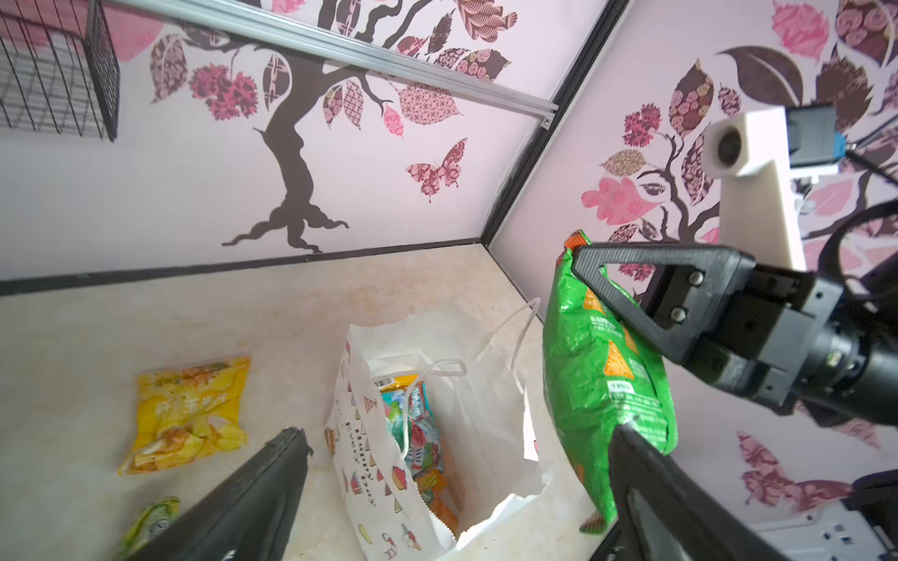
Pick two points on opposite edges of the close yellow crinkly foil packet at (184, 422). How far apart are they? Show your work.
Physical size ≈ 12.6 cm
Endpoints: (176, 370), (191, 461)
Size in the image = √((191 - 176)² + (461 - 370)²) = 92 px
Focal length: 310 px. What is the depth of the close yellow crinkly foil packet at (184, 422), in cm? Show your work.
Distance = focal length × physical size / size in the image = 310 × 12.6 / 92 = 42.5 cm
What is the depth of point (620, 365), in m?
0.161
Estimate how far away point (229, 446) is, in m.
0.418
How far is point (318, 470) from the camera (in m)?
0.457
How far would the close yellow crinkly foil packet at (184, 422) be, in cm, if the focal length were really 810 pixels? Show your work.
Distance = focal length × physical size / size in the image = 810 × 12.6 / 92 = 110.9 cm
